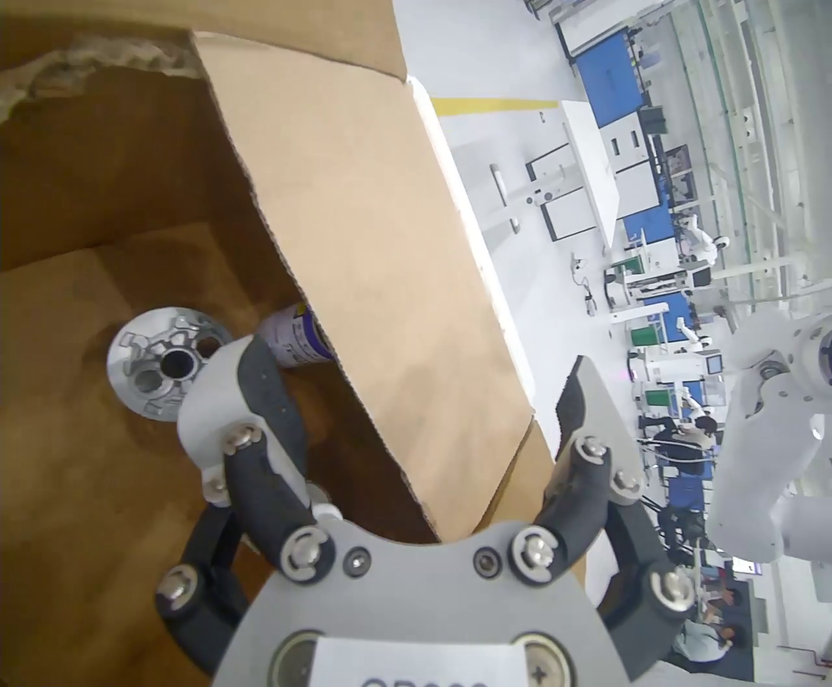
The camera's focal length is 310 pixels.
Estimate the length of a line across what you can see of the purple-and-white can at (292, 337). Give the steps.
Real span: about 4.2 cm
Edge pixels: (279, 311), (307, 364)
Apparent span = sqrt((307 - 279)^2 + (364 - 311)^2) = 60 px
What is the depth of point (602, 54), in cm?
394.6
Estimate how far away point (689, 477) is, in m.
4.392
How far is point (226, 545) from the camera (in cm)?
7.5
